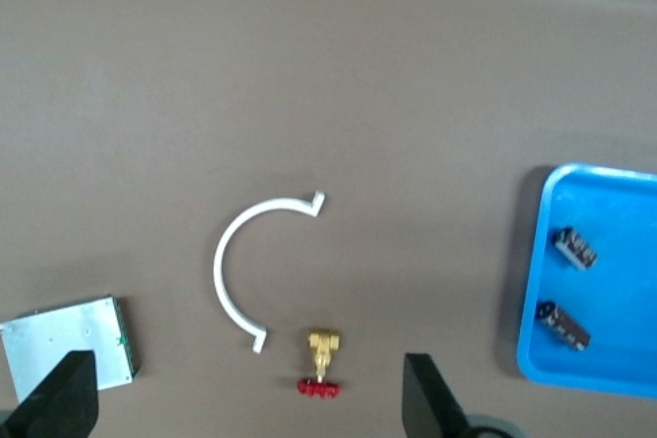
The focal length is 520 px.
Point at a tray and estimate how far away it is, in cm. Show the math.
Pixel: (644, 222)
Edges: (610, 392), (639, 173)
Size in the image = sqrt((639 - 610)^2 + (392 - 173)^2) = 221 px
True size ≈ 26.1 cm
Distance = focal length * true size / size in the image = 520 * 26.1 / 221 = 61.4 cm
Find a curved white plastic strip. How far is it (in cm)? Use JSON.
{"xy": [255, 329], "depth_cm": 60.2}
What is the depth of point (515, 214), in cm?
63.4
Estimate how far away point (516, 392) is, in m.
0.64
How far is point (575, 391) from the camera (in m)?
0.64
